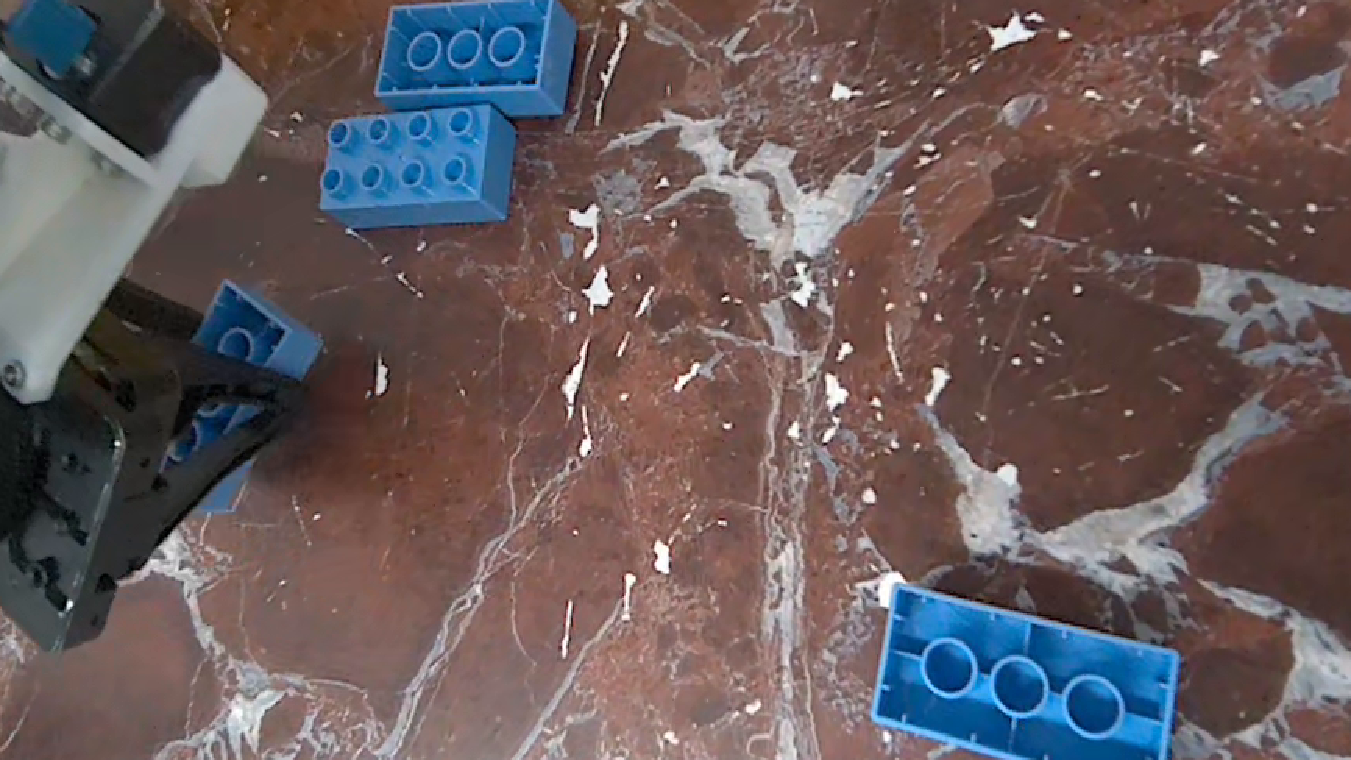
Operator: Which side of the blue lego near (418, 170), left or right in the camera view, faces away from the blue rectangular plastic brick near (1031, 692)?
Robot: Left.
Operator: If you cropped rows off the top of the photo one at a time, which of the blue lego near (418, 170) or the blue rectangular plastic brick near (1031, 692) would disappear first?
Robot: The blue lego.
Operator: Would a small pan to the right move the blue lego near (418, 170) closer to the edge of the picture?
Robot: Yes.
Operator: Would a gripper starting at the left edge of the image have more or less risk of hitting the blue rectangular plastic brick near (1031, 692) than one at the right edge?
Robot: Less.
